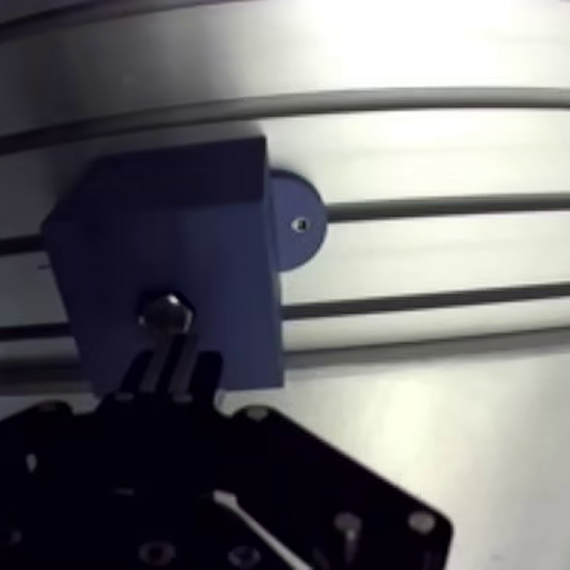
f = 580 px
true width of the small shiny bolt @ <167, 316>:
0.6 inches
